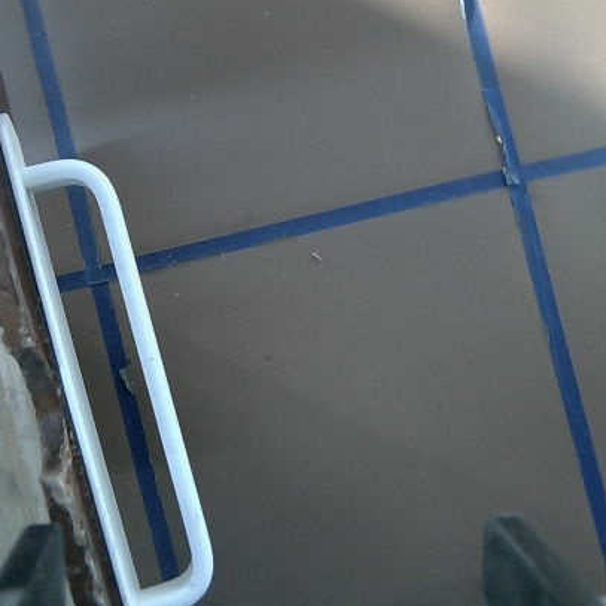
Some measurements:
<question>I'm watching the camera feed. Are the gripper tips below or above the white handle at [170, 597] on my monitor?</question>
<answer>above</answer>
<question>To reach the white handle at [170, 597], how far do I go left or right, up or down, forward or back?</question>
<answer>left: 2.9 cm, down: 6.0 cm, forward: 7.6 cm</answer>
